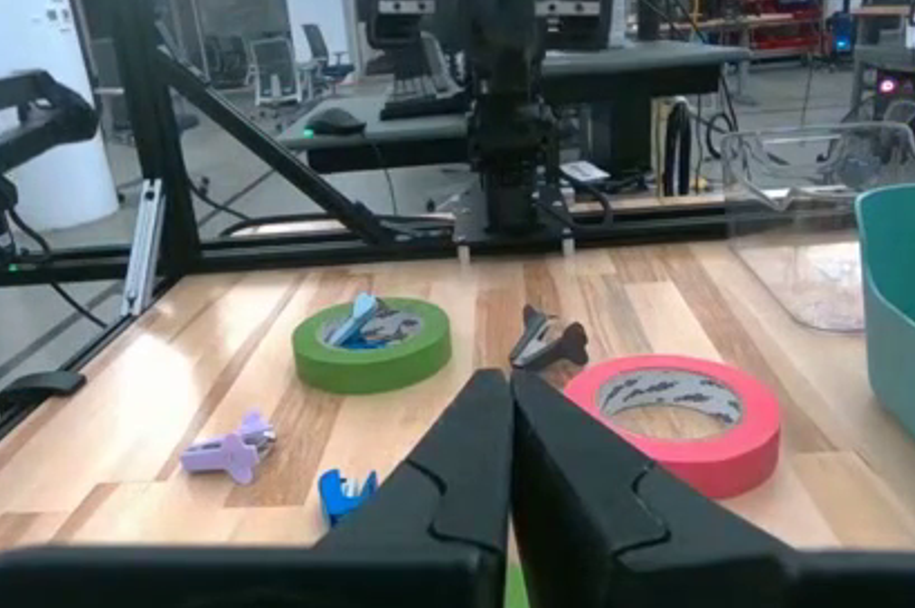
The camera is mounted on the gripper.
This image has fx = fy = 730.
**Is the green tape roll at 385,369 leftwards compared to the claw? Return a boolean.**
True

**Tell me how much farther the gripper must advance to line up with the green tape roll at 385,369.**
0.353 metres

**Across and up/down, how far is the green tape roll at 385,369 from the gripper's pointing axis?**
Left 0.049 metres and down 0.183 metres

